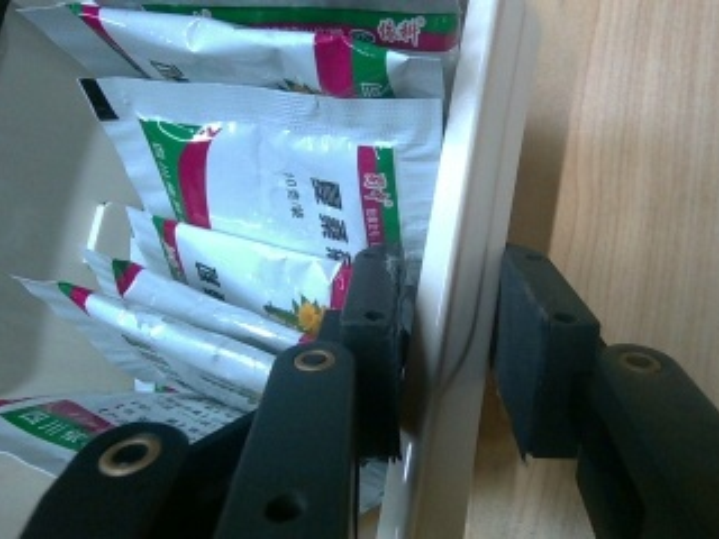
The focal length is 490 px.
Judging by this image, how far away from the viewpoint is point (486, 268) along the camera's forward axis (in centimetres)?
9.3

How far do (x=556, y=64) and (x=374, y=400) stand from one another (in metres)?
0.118

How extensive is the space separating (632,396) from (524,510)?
7.7cm

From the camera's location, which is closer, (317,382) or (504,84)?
(317,382)

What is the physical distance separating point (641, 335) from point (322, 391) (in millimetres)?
82

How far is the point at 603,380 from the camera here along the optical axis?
0.066 m

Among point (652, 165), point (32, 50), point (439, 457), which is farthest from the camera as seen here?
point (32, 50)

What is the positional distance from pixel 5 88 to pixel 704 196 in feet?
0.661

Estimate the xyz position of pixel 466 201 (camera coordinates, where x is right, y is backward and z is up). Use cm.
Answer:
(2.0, -9.0, 1.3)

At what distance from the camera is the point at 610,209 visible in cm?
12.0

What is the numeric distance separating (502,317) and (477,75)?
0.153 feet

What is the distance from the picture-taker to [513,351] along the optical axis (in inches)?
3.30

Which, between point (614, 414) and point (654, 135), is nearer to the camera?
point (614, 414)

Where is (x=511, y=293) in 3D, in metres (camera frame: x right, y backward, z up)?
(0.028, -0.088, -0.004)

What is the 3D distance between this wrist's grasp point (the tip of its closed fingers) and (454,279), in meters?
0.023

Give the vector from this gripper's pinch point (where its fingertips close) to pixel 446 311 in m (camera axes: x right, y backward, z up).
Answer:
(-0.004, 0.023, -0.001)

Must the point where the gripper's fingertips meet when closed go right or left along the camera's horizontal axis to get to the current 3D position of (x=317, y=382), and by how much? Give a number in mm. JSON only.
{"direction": "left", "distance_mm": 26}

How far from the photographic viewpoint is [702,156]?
10.5cm

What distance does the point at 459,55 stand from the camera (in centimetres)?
9.4

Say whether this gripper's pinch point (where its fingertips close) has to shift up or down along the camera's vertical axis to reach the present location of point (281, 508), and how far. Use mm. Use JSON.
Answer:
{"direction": "down", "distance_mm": 18}

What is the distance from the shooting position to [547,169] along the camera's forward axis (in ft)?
0.448

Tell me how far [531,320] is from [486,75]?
4.8cm

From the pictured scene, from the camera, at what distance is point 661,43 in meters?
0.117

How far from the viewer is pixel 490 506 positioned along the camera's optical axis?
0.426 ft

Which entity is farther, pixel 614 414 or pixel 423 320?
pixel 423 320

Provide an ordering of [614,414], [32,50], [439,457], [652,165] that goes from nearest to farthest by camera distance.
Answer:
1. [614,414]
2. [439,457]
3. [652,165]
4. [32,50]

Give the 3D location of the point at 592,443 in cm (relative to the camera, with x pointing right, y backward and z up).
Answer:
(3.4, -6.9, -2.6)
